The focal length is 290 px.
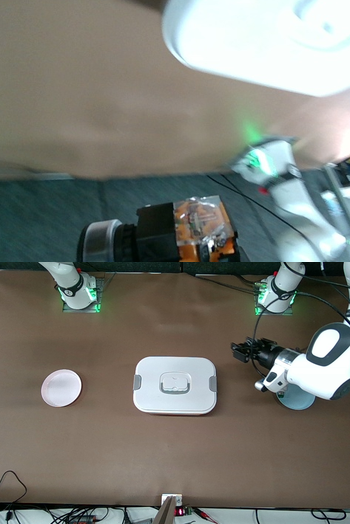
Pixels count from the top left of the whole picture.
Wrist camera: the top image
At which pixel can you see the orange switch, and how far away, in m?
[183,249], 0.117 m

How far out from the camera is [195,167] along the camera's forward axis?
3.325 ft

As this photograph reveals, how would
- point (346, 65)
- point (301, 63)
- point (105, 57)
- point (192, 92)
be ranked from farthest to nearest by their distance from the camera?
point (192, 92)
point (105, 57)
point (346, 65)
point (301, 63)

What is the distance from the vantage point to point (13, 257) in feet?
2.173

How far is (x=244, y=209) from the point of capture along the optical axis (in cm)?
113.0

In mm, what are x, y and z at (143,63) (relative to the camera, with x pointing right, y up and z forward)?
(-54, 115, 505)

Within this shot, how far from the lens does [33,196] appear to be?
753 millimetres

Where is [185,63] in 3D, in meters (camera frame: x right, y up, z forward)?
(0.012, 0.071, 0.308)

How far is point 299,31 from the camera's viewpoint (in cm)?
29.6

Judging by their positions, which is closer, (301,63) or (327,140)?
(301,63)

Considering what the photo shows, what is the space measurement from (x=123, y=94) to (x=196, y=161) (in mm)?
466

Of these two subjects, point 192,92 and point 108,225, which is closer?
point 108,225

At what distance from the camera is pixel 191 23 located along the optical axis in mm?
263

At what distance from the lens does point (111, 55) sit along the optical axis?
47.2cm

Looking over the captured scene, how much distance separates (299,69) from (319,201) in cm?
133.4

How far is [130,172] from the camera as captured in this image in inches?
35.29

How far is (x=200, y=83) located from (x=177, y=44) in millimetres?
319

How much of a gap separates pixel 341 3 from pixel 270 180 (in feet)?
2.402
